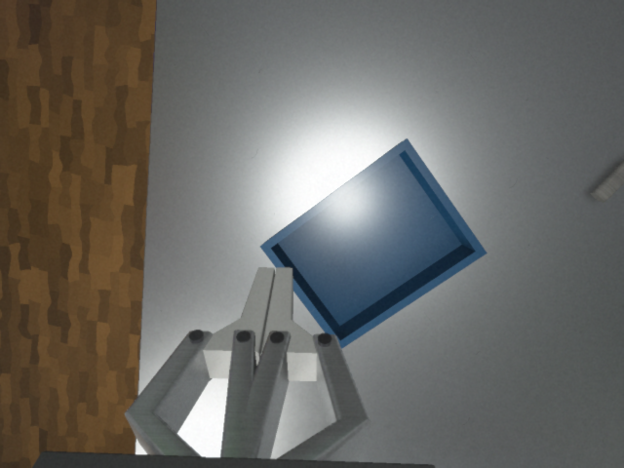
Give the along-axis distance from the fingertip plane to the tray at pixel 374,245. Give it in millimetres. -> 177 millimetres
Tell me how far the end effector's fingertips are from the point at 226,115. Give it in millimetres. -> 249 millimetres
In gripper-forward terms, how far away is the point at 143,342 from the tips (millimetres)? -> 140 millimetres
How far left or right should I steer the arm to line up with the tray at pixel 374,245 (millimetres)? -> right by 72 millimetres
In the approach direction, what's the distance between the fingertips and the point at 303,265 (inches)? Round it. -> 7 inches
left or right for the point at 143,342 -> left
